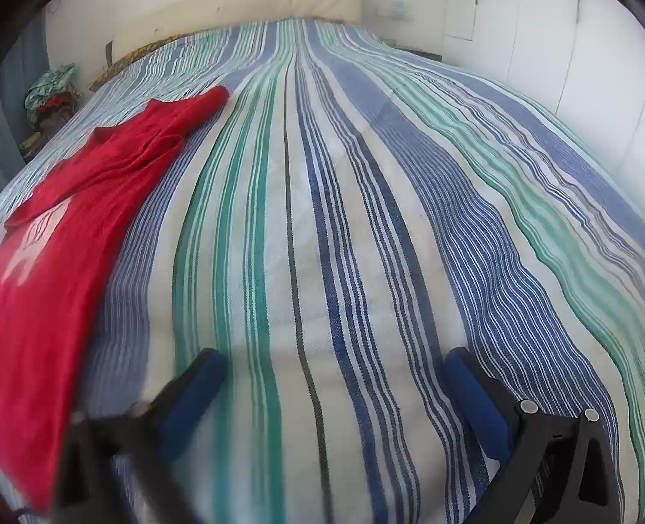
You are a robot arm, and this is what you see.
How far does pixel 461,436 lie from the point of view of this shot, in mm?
67 millimeters
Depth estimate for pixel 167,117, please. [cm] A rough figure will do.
25 centimeters
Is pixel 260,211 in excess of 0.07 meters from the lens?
Yes
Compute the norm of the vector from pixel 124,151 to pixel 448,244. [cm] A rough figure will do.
30 centimeters
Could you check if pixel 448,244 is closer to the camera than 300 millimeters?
Yes
